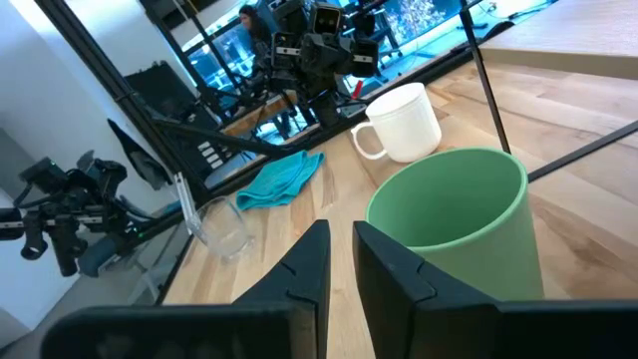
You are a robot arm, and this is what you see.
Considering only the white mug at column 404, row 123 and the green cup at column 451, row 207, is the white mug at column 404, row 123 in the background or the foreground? the background
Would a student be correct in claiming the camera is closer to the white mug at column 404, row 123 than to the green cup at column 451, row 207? no
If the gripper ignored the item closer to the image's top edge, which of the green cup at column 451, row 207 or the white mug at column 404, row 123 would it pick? the green cup
